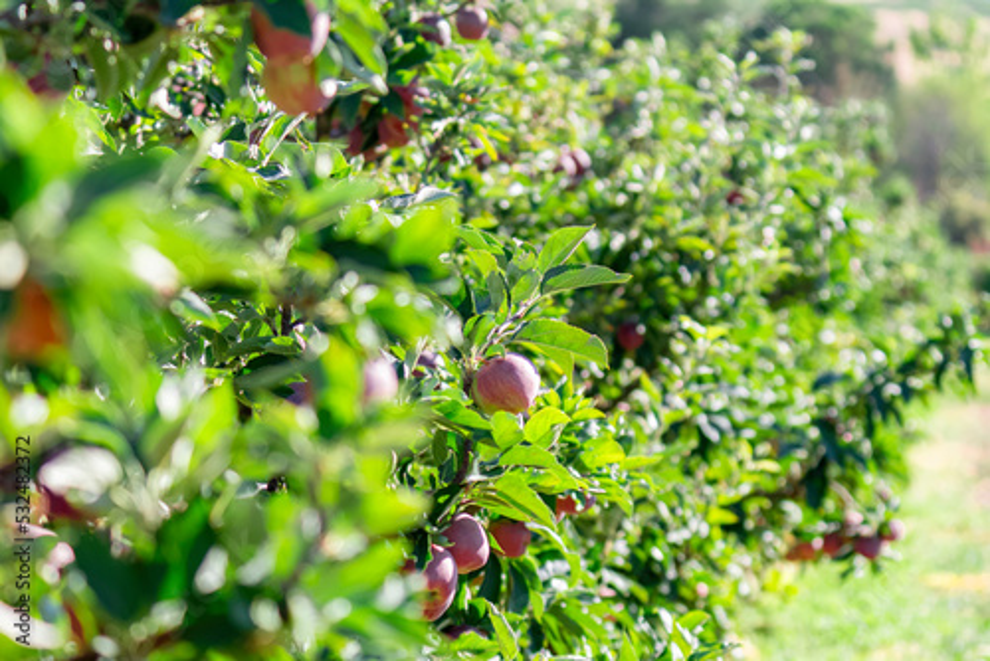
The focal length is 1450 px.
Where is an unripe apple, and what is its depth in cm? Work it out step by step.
Location: (440, 582)
Edge pixels: (434, 620), (442, 547)
Span in the image = sqrt((442 - 434)**2 + (620 - 547)**2) = 73 px
Actual span ~ 7.7 cm
Depth = focal length * actual span / span in the image = 1450 * 7.7 / 73 = 152.9 cm
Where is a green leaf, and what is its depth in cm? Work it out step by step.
Location: (563, 339)
Edge pixels: (521, 329), (606, 353)
Span in the image = sqrt((606 - 521)**2 + (353 - 329)**2) = 88 px
Actual span ~ 9.6 cm
Depth = focal length * actual span / span in the image = 1450 * 9.6 / 88 = 158.2 cm
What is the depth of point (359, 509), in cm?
104.3
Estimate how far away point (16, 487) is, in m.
1.246
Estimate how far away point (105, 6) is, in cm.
125.9
